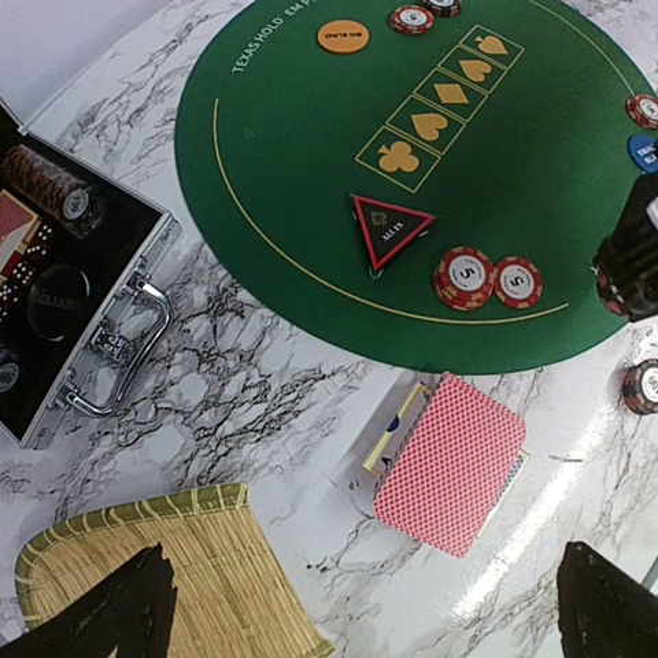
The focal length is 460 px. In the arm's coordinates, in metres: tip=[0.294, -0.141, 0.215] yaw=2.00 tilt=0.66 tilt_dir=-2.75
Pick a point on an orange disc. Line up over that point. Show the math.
Orange disc: at (343, 37)
Spot straight below the gripper: (355, 490)
Offset right in the picture ≈ -0.008 m
Offset up in the picture ≈ 0.396 m
Picture right, in the arm's axes = (cos(yaw), sin(yaw)) = (cos(2.00), sin(2.00)) = (-0.416, 0.909)
Picture up, in the arm's axes = (-sin(yaw), cos(yaw)) = (-0.909, -0.416)
Move = offset right × picture right + offset up × picture up = -0.008 × (-0.416, 0.909) + 0.396 × (-0.909, -0.416) = (-0.357, -0.172) m
Goal = tip + move = (0.294, -0.141) + (-0.357, -0.172) = (-0.063, -0.313) m
Distance to move = √((-0.357)² + (-0.172)²) = 0.396 m
Already lined up (within 0.02 m)? 0.396 ≥ 0.02, so no
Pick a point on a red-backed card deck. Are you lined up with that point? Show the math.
Red-backed card deck: at (437, 494)
Spot straight below the gripper: (355, 490)
Offset right in the picture ≈ 0.048 m
Offset up in the picture ≈ 0.000 m
Picture right, in the arm's axes = (cos(yaw), sin(yaw)) = (cos(2.00), sin(2.00)) = (-0.416, 0.909)
Picture up, in the arm's axes = (-sin(yaw), cos(yaw)) = (-0.909, -0.416)
Move = offset right × picture right + offset up × picture up = 0.048 × (-0.416, 0.909) + 0.000 × (-0.909, -0.416) = (-0.020, 0.044) m
Goal = tip + move = (0.294, -0.141) + (-0.020, 0.044) = (0.274, -0.097) m
Distance to move = √((-0.020)² + 0.044²) = 0.048 m
Lined up (within 0.02 m)? 0.048 ≥ 0.02, so no
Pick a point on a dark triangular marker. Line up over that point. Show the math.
Dark triangular marker: at (388, 225)
Spot straight below the gripper: (355, 490)
Offset right in the picture ≈ 0.025 m
Offset up in the picture ≈ 0.183 m
Picture right, in the arm's axes = (cos(yaw), sin(yaw)) = (cos(2.00), sin(2.00)) = (-0.416, 0.909)
Picture up, in the arm's axes = (-sin(yaw), cos(yaw)) = (-0.909, -0.416)
Move = offset right × picture right + offset up × picture up = 0.025 × (-0.416, 0.909) + 0.183 × (-0.909, -0.416) = (-0.177, -0.053) m
Goal = tip + move = (0.294, -0.141) + (-0.177, -0.053) = (0.117, -0.194) m
Distance to move = √((-0.177)² + (-0.053)²) = 0.185 m
Already lined up (within 0.02 m)? 0.185 ≥ 0.02, so no
